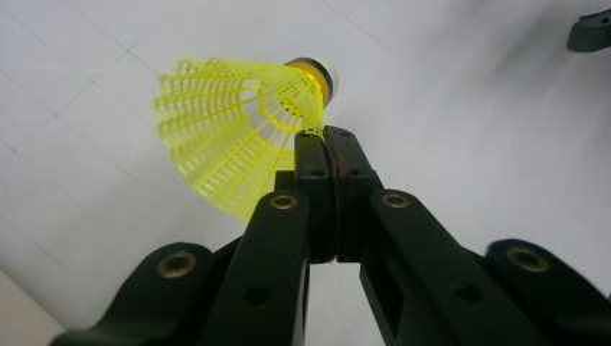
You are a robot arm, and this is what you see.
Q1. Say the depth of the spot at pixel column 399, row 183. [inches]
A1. Around 8 in.

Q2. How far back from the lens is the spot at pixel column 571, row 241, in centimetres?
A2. Around 21 cm.

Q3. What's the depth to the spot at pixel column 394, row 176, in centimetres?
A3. Around 20 cm.

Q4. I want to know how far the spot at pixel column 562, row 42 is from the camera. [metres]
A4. Around 0.25 m.

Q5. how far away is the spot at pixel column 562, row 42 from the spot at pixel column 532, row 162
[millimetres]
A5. Around 110 mm.

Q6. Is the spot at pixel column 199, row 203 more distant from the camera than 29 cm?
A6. No.

